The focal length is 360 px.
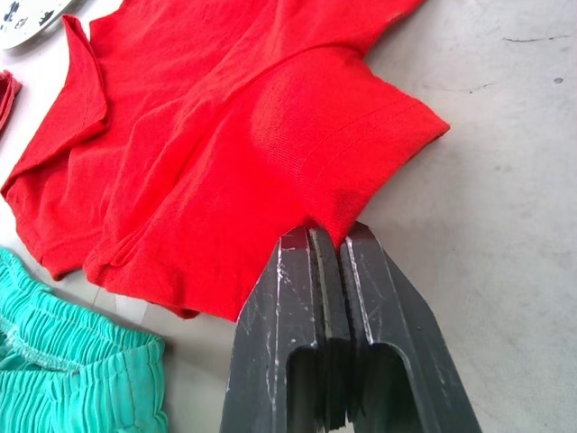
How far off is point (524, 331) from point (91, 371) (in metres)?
0.139

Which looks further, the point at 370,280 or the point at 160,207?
the point at 160,207

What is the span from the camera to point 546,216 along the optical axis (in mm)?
100

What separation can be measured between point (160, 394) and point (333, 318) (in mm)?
103

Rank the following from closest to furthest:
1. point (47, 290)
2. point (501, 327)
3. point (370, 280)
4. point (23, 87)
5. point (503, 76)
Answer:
1. point (370, 280)
2. point (501, 327)
3. point (503, 76)
4. point (47, 290)
5. point (23, 87)

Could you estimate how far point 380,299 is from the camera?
0.061 m

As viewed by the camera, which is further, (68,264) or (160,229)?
(68,264)

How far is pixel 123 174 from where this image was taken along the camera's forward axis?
6.68 inches

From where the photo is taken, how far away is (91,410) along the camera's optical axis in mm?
116

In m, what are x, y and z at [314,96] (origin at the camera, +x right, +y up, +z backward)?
(0.008, 0.038, -0.114)

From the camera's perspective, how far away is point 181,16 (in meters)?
0.257

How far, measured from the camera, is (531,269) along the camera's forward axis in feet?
0.318

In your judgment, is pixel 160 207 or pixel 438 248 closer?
pixel 438 248

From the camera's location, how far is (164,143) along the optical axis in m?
0.164

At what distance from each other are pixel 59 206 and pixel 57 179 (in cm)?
3.2

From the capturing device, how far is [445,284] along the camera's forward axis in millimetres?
106

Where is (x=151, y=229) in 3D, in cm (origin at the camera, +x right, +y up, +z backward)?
(-5.3, -0.6, -13.7)

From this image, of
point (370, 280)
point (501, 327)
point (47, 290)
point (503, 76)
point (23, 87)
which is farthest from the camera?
point (23, 87)

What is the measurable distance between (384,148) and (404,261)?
37mm

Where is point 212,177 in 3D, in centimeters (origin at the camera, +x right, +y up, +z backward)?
(-2.8, 1.3, -12.9)

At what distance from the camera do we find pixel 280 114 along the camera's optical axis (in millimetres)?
115

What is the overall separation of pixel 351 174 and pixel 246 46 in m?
0.110

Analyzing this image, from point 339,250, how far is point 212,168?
70 mm
